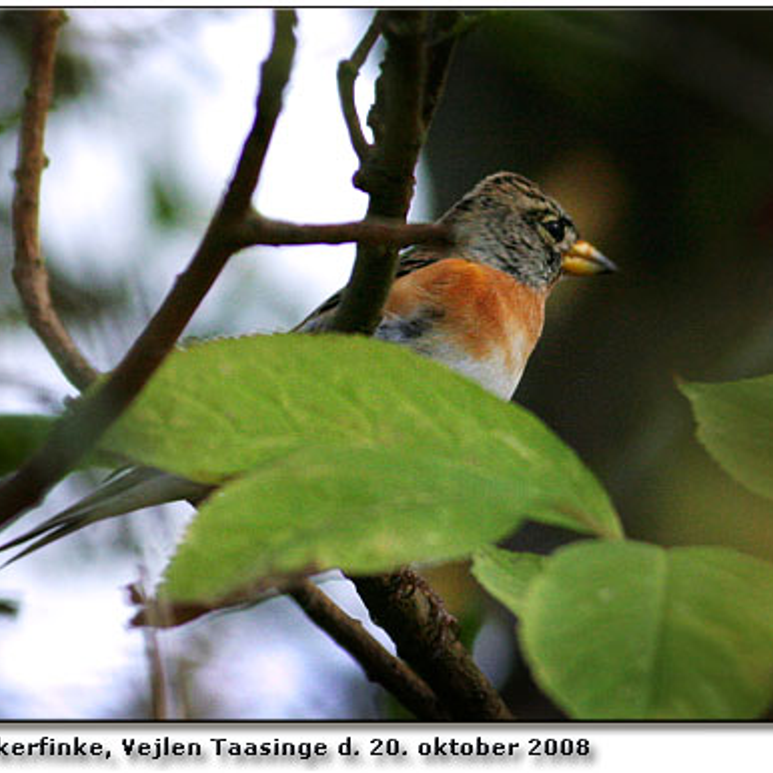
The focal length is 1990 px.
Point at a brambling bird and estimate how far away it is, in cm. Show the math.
Location: (419, 317)
Opposite edges: (17, 557), (575, 227)
Size in pixels = √((575 - 17)² + (557 - 227)²) = 648 px
Physical size ≈ 13.3 cm
Distance from the camera = focal length · physical size / size in pixels = 1990 · 13.3 / 648 = 40.8 cm
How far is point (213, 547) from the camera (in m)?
0.170
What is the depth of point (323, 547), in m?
0.168
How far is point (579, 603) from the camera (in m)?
0.169
